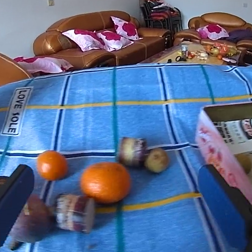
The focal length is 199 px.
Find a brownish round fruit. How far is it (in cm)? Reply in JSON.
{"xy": [156, 159], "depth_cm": 20.1}
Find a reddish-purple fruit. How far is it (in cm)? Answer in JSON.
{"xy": [31, 223], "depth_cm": 12.5}
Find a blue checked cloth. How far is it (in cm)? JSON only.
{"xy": [153, 95], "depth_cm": 30.0}
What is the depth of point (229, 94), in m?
0.290
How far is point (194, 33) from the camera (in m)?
3.002
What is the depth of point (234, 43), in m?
2.604
